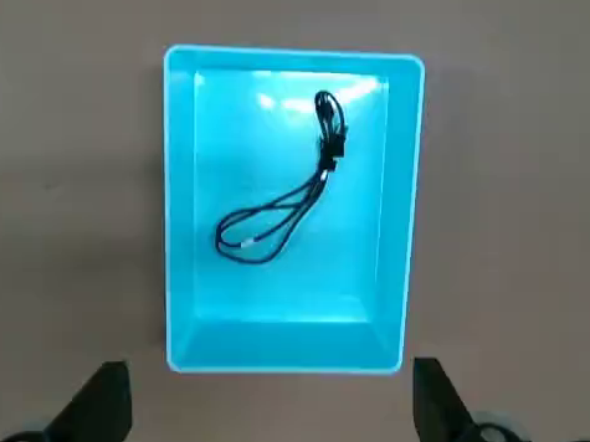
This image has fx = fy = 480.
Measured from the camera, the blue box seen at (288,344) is 550 mm away.
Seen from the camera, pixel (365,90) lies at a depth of 536 mm.
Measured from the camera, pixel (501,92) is 539 mm away.
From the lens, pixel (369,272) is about 582 mm away.
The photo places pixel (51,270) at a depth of 567 mm.
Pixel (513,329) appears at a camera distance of 604 mm.
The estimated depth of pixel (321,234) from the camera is 570 mm.
